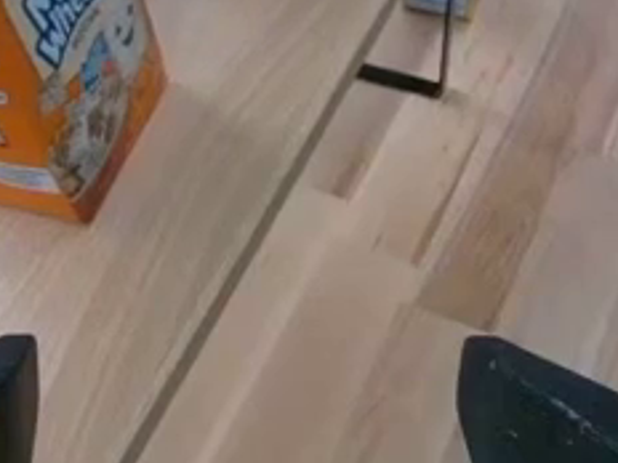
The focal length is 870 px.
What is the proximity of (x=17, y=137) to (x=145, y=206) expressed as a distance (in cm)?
5.8

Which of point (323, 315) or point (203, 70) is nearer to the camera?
point (203, 70)

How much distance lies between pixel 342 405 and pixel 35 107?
222 mm

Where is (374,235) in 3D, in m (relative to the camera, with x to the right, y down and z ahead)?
(0.031, 0.002, 0.453)

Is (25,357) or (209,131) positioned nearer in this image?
(25,357)

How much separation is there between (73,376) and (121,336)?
1.9 centimetres

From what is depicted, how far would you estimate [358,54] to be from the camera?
0.328 metres

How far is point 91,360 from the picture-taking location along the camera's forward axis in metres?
0.260

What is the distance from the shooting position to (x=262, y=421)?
1.319 ft

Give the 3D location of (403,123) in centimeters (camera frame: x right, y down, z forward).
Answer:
(5.0, -6.0, 49.2)

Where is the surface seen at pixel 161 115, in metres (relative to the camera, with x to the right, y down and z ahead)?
(-0.055, -0.042, 0.312)

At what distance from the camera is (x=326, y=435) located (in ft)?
1.305

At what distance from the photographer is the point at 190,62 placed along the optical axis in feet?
1.067

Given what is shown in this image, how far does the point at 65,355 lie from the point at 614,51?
0.375 metres

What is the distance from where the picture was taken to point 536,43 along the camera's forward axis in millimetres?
517

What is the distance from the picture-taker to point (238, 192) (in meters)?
0.292

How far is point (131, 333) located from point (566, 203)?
0.884ft

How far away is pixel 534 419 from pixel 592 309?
1.149 ft

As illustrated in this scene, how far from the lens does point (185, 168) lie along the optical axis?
298 millimetres

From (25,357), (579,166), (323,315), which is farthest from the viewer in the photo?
(579,166)

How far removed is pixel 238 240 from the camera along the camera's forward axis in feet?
0.922

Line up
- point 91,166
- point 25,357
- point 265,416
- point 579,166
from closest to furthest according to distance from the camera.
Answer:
1. point 25,357
2. point 91,166
3. point 265,416
4. point 579,166

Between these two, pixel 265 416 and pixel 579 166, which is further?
pixel 579 166
